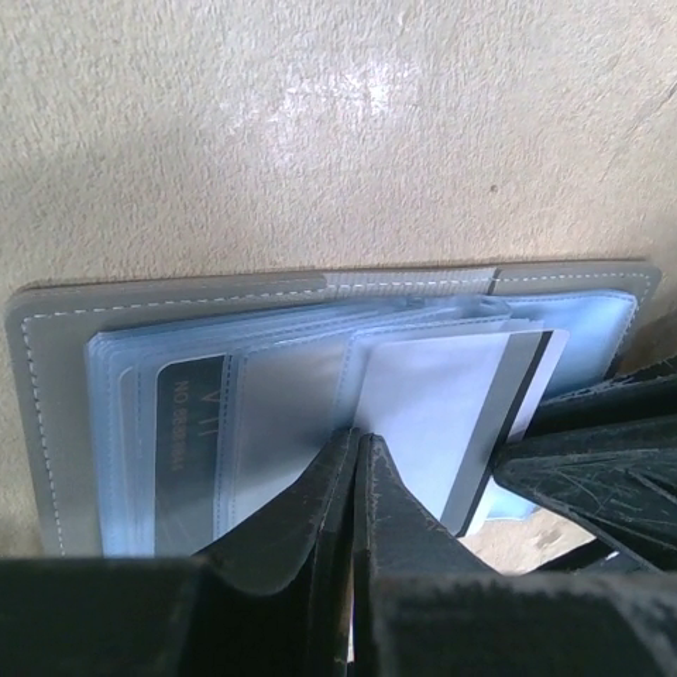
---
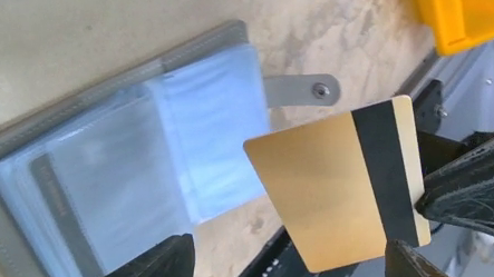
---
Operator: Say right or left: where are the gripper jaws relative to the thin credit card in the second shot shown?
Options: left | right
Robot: left
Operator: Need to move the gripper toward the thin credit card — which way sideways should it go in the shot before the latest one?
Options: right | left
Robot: left
